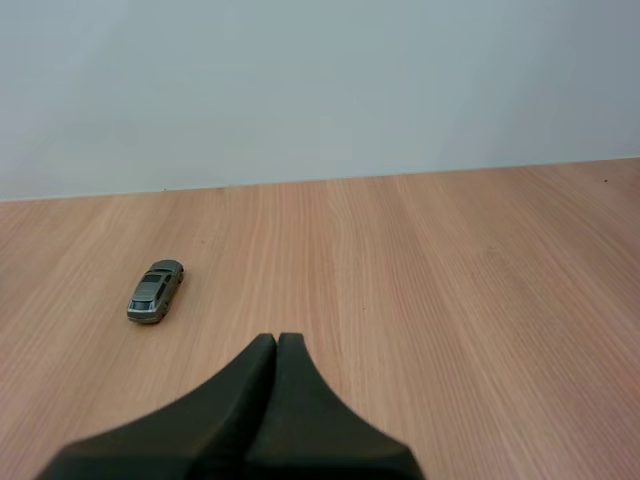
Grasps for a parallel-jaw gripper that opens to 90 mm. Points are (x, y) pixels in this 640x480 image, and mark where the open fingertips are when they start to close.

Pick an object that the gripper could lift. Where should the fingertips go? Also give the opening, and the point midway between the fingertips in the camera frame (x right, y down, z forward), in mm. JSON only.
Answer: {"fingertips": [[134, 334], [179, 260]], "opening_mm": 89, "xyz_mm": [-136, 41, 321]}

